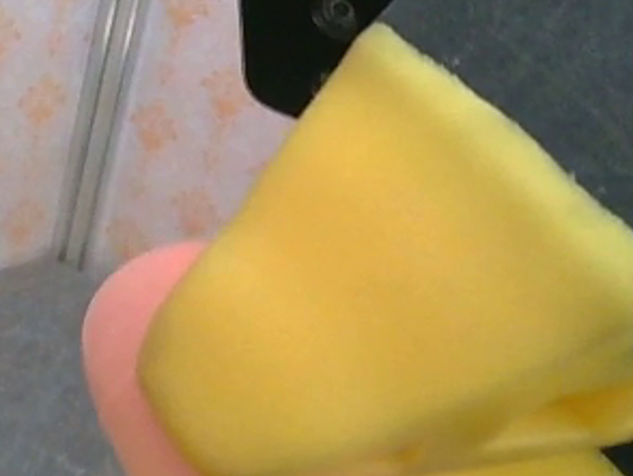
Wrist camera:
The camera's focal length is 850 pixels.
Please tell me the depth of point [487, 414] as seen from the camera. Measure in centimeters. 6.7
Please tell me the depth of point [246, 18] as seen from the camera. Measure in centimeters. 16.6
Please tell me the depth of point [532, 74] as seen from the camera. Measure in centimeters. 7.3
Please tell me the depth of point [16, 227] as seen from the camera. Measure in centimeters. 82.2
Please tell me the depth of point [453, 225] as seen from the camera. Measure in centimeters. 6.8
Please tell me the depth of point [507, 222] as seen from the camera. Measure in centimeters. 6.6
